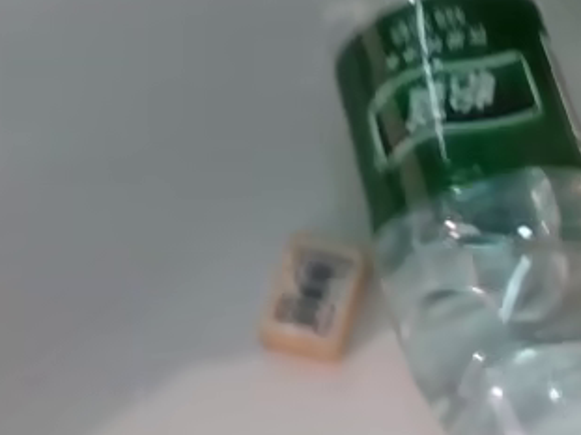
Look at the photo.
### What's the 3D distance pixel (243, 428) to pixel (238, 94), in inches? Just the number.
4.0

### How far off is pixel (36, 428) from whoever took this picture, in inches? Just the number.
12.4

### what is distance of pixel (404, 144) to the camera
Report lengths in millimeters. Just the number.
273

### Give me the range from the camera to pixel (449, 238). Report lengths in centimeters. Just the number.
26.3

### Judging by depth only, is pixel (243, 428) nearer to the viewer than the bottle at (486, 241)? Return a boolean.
False

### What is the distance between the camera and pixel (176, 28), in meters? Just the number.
0.362

